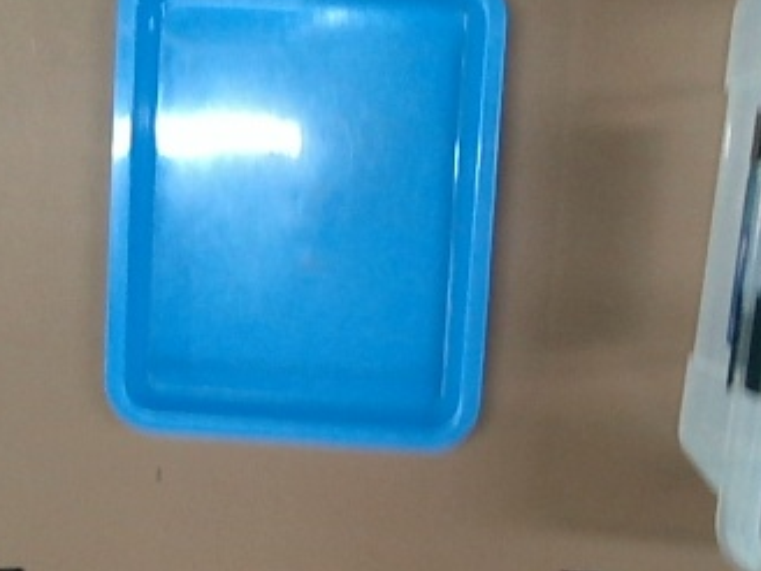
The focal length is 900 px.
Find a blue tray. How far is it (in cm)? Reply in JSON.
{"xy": [307, 103], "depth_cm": 64.0}
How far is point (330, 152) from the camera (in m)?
0.643
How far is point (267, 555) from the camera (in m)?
0.678
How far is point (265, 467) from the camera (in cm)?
67.1
